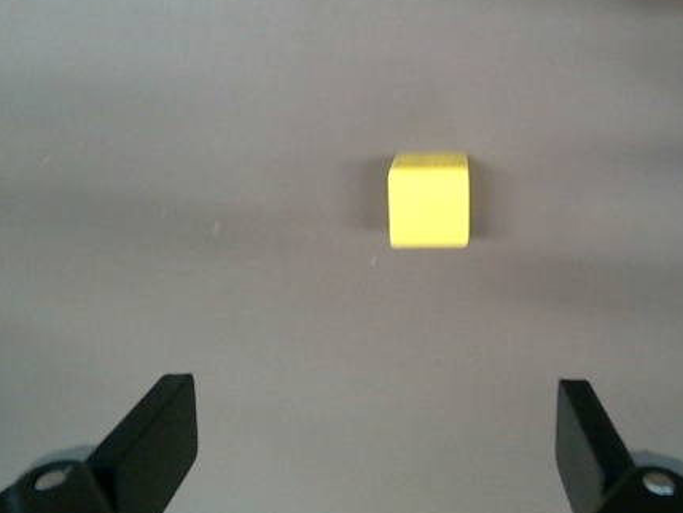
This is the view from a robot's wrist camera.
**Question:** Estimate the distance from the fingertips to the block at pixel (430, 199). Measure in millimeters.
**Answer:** About 222 millimeters.

